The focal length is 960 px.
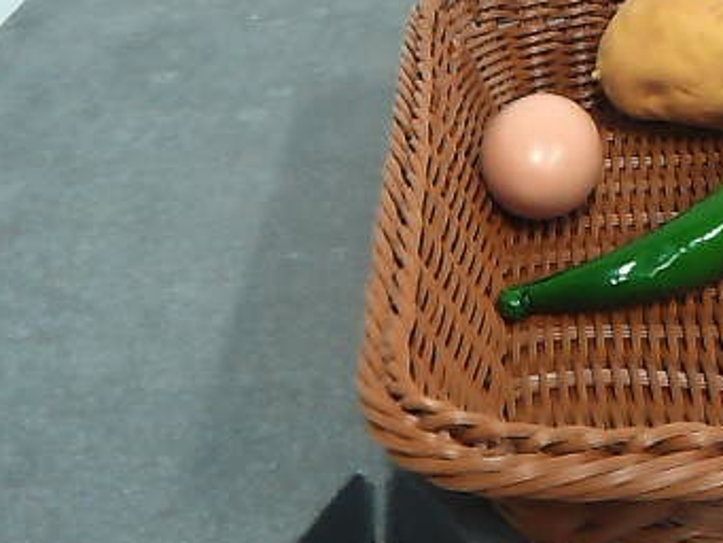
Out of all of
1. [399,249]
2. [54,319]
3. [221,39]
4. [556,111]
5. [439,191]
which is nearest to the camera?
[399,249]

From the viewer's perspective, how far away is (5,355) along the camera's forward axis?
0.347 m

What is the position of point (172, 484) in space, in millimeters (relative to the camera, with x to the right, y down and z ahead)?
(-56, 63, 286)

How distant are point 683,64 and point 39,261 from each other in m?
0.265

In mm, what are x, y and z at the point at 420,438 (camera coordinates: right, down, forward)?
(13, 36, 206)

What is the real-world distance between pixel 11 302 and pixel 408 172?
175 mm

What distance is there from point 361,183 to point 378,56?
14.3 cm

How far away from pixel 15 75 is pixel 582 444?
1.568 ft

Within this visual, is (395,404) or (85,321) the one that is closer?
(395,404)

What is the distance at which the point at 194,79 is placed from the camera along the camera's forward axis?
0.537 m

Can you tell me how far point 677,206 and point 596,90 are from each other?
9.1cm

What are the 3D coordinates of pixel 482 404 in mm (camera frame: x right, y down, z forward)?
(34, 37, 266)

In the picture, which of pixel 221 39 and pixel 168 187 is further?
pixel 221 39

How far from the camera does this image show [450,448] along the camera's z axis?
20.3 centimetres

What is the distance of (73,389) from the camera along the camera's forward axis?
327 mm

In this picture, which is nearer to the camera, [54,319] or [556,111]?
[556,111]

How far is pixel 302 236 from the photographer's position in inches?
15.33

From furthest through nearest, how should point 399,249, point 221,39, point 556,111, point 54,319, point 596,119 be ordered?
point 221,39 > point 596,119 > point 54,319 > point 556,111 > point 399,249

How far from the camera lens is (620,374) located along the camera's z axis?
28.6 centimetres

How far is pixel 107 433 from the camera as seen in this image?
307mm

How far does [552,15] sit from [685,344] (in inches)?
7.47

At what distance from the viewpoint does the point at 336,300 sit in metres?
0.351

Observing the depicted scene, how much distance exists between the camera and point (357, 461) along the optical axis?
0.284 m
